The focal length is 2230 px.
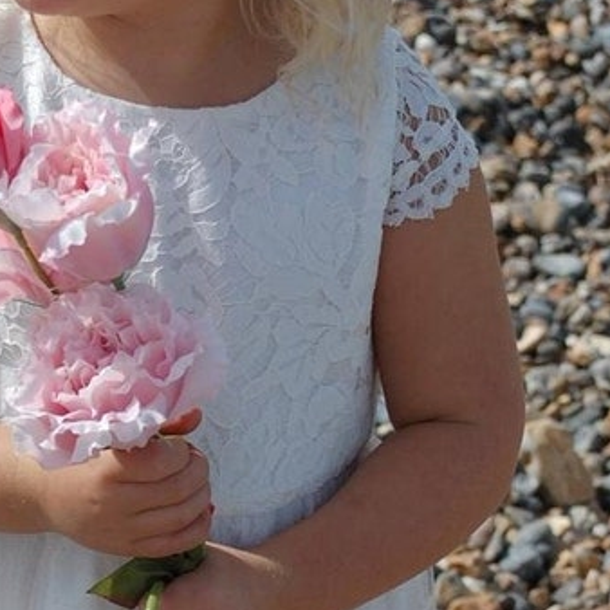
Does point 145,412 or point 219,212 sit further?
point 219,212

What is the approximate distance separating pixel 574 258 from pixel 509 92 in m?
0.52

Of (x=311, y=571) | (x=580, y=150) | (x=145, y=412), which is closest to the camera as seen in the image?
(x=145, y=412)

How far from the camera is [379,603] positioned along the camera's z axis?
81.6 inches

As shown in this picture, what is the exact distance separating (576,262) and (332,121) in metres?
2.19

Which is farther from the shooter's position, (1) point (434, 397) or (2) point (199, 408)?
(1) point (434, 397)

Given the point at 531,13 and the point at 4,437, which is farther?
the point at 531,13

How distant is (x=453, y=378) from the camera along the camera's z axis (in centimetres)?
195

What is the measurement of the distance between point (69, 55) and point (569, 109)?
2624 millimetres

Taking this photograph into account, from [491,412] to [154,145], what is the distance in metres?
0.38

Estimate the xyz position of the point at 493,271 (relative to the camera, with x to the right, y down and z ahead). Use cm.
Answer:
(17, -3, 199)

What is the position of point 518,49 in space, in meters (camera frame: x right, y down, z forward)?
(0.44, -0.53, 4.60)

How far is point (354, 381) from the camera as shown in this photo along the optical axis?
1.97 m

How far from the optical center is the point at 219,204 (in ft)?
6.20

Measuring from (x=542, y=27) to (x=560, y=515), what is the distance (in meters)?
1.41

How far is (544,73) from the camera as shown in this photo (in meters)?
4.53

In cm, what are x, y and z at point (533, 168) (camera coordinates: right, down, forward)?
(44, -26, 429)

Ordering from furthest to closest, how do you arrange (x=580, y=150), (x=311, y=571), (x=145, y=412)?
(x=580, y=150) → (x=311, y=571) → (x=145, y=412)

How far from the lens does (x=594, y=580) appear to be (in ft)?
11.4

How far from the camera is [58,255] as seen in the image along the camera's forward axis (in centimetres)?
149

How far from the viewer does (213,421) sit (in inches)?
75.5

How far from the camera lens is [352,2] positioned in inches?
75.3

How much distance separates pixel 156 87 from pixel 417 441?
14.9 inches
